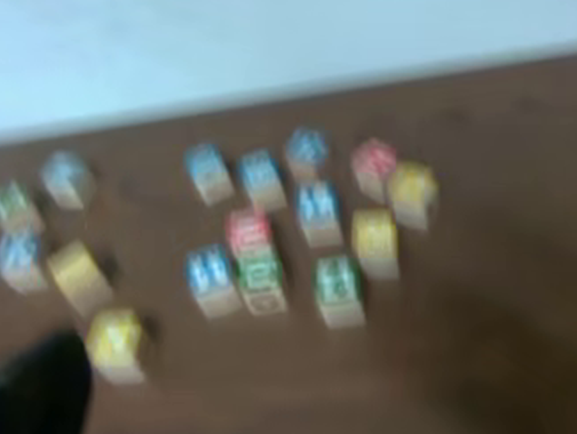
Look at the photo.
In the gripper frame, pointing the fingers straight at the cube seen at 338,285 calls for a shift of 19 mm left and 191 mm down.
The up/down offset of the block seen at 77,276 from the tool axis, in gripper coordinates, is 208 mm down.
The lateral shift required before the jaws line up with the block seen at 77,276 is 226 mm left.
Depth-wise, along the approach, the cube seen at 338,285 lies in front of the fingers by 266 mm.
